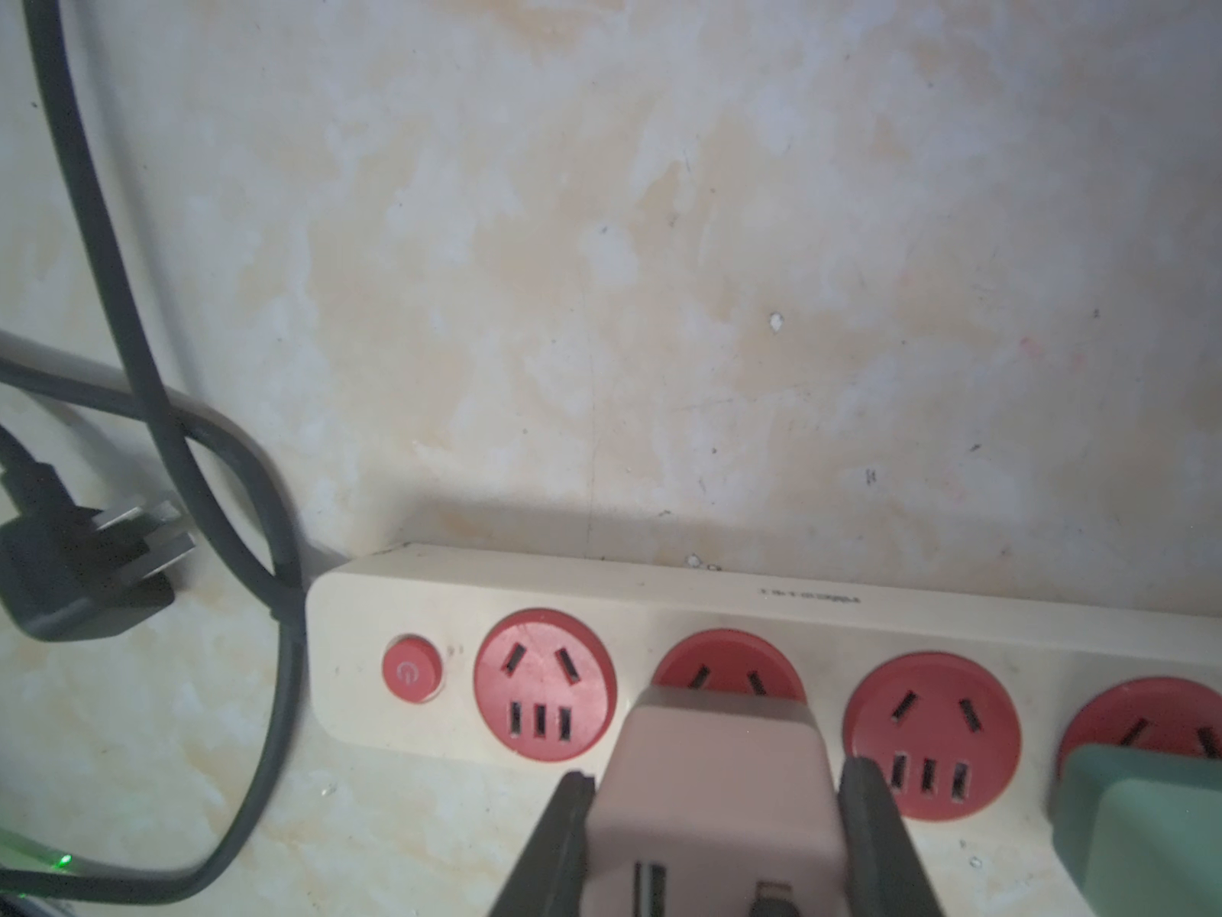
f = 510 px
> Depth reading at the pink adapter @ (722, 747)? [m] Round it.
Around 0.09 metres.
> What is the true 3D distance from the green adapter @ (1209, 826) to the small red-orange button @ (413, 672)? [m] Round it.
Around 0.14 metres.
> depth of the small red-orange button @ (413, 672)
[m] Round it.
Around 0.11 metres.
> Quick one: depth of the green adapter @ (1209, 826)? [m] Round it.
Around 0.08 metres.
